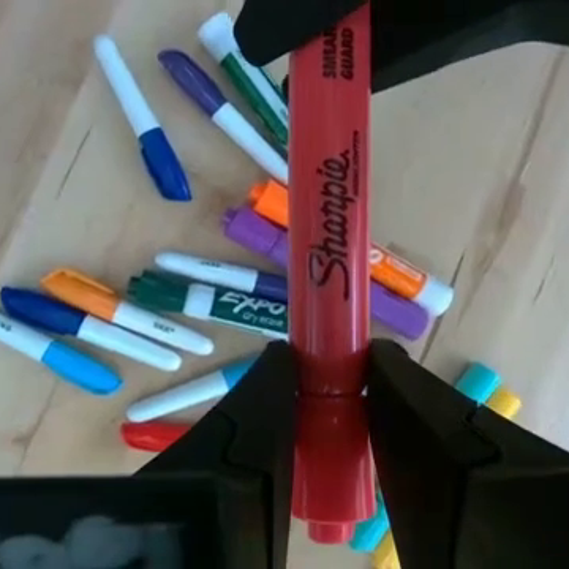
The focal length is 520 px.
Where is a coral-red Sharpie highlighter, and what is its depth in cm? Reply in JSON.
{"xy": [329, 64], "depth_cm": 10.5}
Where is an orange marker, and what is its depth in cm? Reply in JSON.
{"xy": [395, 274], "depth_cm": 26.9}
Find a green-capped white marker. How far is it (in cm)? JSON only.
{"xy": [258, 89], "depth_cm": 25.1}
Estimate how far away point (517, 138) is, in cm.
29.9
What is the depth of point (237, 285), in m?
0.258
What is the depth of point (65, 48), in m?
0.246
